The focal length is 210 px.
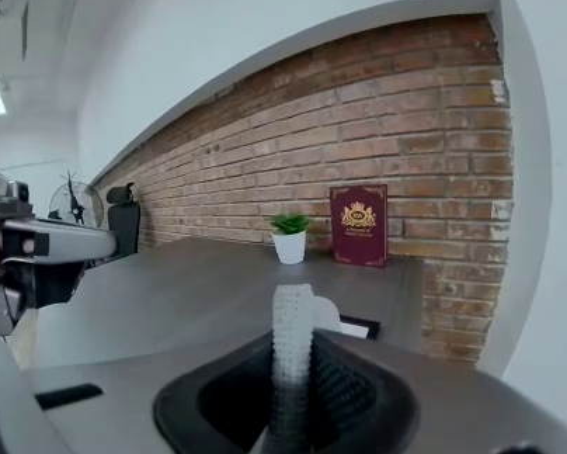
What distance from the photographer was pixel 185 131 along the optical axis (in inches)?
42.79

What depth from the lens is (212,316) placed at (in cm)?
42.0

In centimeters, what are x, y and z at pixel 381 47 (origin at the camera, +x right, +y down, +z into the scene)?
(27.6, -52.1, 46.4)

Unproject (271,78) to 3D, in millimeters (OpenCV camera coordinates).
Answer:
(-49, -559, 698)

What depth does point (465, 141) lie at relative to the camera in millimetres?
417

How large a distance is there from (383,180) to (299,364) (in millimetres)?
598

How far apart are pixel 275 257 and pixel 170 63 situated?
1.074 m

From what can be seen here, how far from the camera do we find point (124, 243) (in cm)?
155.3

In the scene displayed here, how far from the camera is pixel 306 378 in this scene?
85mm

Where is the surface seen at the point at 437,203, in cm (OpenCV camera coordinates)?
(42.1, -6.6, 49.9)

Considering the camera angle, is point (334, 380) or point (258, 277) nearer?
point (334, 380)

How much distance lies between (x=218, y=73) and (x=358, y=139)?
0.561 meters

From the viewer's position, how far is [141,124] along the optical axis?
1.140 meters

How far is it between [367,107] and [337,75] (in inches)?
5.79

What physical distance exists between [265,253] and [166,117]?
0.924 metres

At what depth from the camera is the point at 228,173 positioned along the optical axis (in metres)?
0.949

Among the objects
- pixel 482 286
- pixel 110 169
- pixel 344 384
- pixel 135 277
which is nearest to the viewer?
pixel 344 384

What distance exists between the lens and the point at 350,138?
23.54 inches

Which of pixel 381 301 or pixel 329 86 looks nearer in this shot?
pixel 381 301

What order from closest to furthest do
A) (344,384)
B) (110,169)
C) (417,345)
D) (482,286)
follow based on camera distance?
(344,384) → (417,345) → (482,286) → (110,169)

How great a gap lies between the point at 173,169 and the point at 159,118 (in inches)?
13.27

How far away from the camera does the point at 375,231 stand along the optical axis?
53.4cm

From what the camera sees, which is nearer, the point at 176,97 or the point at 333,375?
the point at 333,375
